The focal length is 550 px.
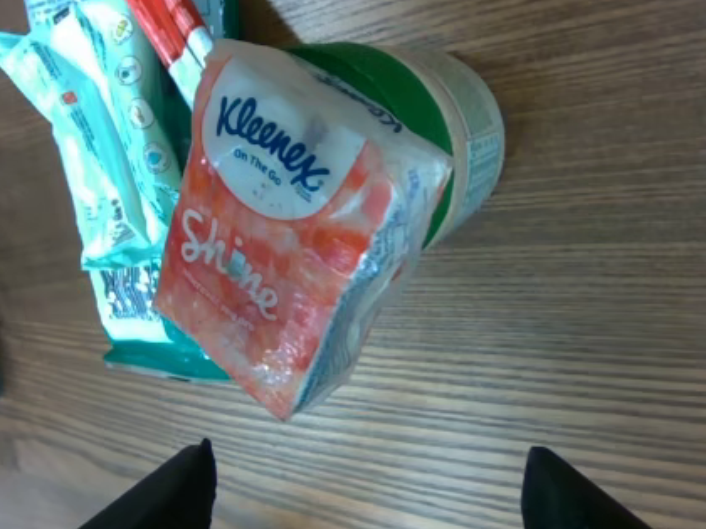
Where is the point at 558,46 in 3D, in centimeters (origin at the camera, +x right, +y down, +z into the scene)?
(6.8, -7.2, 17.8)

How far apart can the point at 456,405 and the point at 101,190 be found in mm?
184

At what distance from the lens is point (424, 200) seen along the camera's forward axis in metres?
0.112

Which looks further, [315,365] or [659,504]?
[659,504]

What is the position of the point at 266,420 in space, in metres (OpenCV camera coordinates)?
(-0.049, 0.088, 0.308)

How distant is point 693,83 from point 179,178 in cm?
19.0

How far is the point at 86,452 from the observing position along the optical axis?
423 millimetres

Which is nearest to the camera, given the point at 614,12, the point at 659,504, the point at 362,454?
the point at 614,12

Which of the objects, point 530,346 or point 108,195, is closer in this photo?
point 530,346

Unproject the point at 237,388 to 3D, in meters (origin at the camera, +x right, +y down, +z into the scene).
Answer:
(-0.065, 0.071, 0.311)

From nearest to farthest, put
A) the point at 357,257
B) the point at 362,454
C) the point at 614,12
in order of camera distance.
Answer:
the point at 357,257 < the point at 614,12 < the point at 362,454

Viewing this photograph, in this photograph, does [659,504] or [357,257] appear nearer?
[357,257]

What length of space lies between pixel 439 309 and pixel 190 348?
14.2 centimetres

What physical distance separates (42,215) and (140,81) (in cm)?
16.9

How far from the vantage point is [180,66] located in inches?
8.57

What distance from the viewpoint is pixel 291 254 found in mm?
114

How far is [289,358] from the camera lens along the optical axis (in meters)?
0.124

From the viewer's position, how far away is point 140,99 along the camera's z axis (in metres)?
0.226

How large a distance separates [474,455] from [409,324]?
0.224 feet

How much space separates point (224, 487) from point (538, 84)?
0.985 feet

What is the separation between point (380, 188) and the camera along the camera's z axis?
0.102m

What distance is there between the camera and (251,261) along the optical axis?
4.73 inches

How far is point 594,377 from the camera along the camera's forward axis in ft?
0.680
